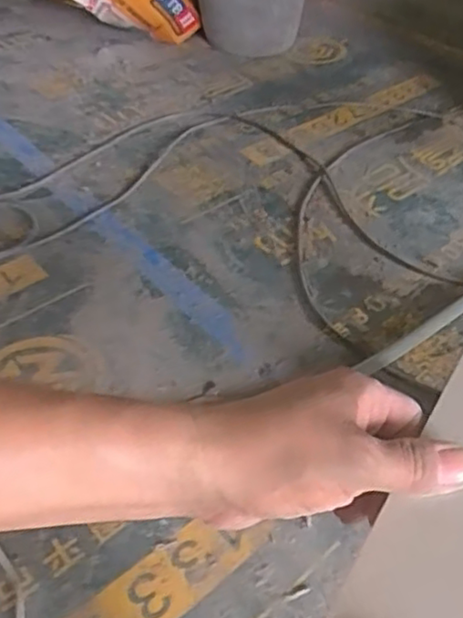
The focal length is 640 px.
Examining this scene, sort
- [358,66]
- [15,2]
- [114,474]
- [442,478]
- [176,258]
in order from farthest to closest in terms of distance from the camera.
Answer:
1. [15,2]
2. [358,66]
3. [176,258]
4. [442,478]
5. [114,474]

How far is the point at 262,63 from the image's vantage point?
4.762ft

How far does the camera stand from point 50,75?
4.464 feet

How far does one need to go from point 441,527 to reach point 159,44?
57.65 inches

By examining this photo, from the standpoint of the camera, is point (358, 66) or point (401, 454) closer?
point (401, 454)

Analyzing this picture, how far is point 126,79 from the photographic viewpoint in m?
1.39

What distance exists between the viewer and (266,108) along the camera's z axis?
129.2cm

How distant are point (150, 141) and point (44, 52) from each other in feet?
1.69

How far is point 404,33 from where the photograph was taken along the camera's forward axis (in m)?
1.55

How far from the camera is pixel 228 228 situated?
39.85 inches

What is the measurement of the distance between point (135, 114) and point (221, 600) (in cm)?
95.8

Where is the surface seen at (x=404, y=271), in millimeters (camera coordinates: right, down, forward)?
(261, -59, 945)

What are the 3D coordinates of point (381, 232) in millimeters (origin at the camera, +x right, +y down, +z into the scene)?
(243, -124, 1010)

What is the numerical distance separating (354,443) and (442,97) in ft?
4.06

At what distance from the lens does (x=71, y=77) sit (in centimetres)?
139.8

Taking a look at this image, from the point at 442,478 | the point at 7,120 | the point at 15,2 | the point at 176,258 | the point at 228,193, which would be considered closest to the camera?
the point at 442,478

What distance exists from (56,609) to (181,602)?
11.2 cm

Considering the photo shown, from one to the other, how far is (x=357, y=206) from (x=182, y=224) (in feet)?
0.96

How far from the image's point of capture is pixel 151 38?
1.52 metres

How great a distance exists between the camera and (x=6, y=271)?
93.8cm

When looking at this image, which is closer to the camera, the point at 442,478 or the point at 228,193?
the point at 442,478

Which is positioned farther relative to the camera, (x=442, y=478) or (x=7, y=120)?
(x=7, y=120)

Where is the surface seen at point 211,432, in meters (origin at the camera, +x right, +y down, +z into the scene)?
(-0.007, 0.051, 0.279)
